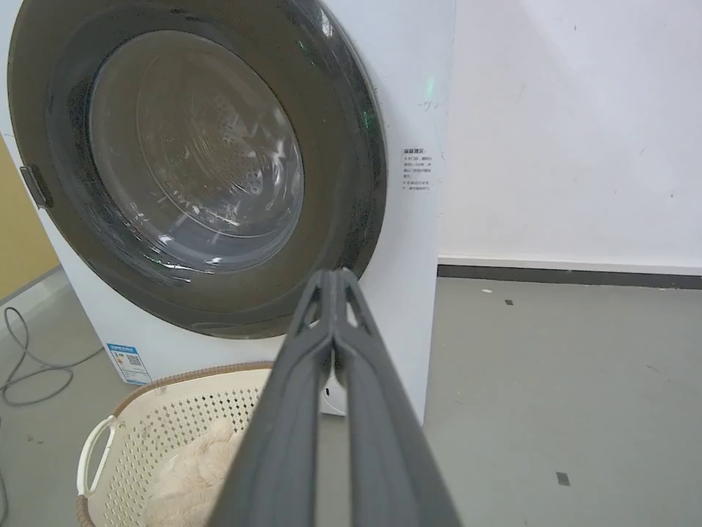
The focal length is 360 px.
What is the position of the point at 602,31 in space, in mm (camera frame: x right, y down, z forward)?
(502, -464, 714)

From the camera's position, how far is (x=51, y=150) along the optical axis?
0.436m

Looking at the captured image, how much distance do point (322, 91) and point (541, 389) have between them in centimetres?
68.6

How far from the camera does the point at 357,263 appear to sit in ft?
1.391

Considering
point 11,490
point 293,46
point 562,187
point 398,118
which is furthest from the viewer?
point 562,187

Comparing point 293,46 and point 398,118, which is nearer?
point 293,46

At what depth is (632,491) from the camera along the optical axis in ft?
1.779

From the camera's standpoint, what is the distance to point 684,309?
890 millimetres

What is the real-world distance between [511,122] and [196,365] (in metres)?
0.843

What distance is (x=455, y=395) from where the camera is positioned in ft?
2.330

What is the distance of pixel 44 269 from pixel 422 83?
1259 mm

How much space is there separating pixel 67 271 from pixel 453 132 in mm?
844

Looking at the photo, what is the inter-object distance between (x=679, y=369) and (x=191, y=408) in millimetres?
950

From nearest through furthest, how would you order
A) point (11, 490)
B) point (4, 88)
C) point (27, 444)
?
point (4, 88) < point (11, 490) < point (27, 444)

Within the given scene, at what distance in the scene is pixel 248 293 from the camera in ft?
1.650

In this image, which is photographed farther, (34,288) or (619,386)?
(34,288)

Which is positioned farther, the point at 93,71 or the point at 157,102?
the point at 157,102

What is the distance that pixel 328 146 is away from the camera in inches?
14.61

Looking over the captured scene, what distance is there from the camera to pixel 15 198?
37.12 inches

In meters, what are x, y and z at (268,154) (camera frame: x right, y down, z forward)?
(-0.107, -0.143, 0.459)

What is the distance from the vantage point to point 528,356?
2.581ft

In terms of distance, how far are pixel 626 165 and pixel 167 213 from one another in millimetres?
972

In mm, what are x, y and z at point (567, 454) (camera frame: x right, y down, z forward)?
(358, 316, 599)
